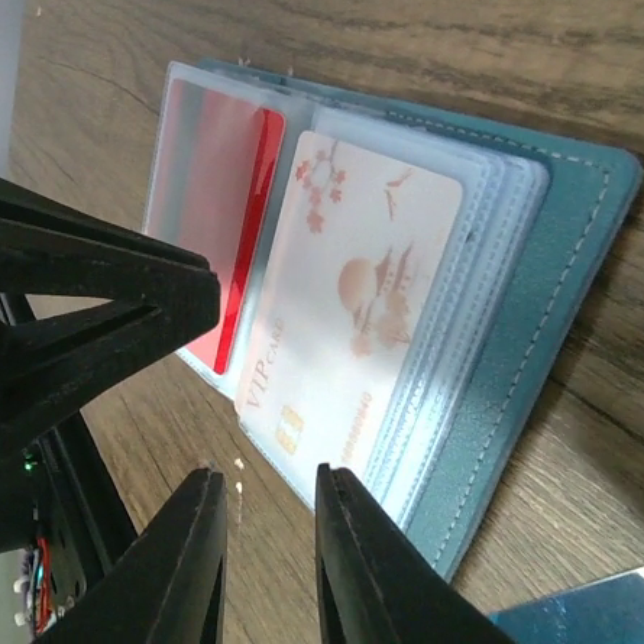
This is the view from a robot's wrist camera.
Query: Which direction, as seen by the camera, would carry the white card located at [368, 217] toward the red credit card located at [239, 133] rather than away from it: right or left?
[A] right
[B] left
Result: [B]
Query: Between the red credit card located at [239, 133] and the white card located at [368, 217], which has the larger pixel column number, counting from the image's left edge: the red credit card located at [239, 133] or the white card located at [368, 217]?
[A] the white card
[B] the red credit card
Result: [A]
